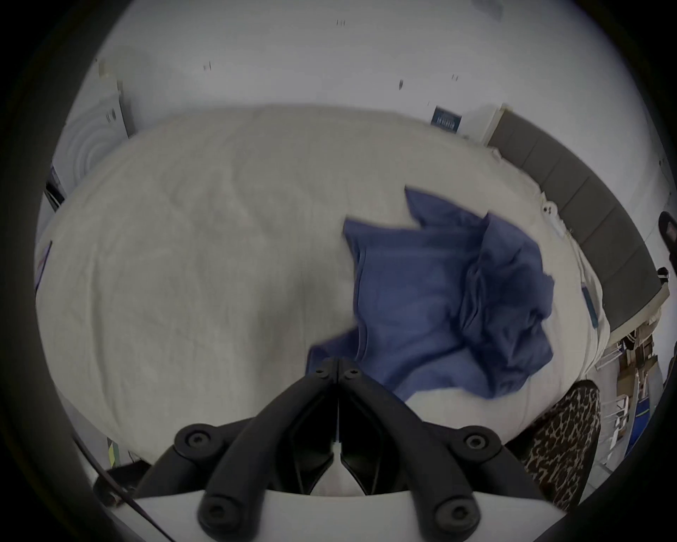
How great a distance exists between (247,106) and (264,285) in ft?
3.005

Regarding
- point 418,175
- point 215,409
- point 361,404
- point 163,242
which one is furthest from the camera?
point 418,175

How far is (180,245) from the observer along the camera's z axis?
19.4cm

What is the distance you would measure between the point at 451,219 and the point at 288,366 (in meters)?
0.300

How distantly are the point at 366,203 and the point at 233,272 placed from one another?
0.657ft

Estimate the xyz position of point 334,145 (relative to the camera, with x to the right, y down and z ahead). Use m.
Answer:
(-0.010, -0.274, 0.379)

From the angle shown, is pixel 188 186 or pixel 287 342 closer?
pixel 287 342

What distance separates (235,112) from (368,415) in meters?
0.914

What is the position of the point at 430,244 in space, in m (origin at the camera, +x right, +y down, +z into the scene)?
(0.115, -0.034, 0.234)

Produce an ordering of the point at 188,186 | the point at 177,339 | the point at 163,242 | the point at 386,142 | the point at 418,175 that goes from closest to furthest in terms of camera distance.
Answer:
the point at 177,339
the point at 163,242
the point at 188,186
the point at 418,175
the point at 386,142

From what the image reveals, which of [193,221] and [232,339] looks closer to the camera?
[232,339]

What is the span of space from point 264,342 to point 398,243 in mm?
179

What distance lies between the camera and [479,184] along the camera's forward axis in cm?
40.2

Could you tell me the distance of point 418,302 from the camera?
0.192 m

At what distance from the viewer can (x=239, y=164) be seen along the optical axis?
0.964 feet

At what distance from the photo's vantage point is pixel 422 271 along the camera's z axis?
0.212 metres

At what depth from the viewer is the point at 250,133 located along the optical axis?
380 millimetres

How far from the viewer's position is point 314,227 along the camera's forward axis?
23.8 cm

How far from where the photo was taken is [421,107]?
75.6 centimetres

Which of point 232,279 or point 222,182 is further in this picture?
point 222,182

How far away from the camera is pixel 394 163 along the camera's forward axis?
36.9 cm

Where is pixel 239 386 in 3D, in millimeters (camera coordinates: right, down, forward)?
(-83, 96, 135)

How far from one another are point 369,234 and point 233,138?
41.5 centimetres
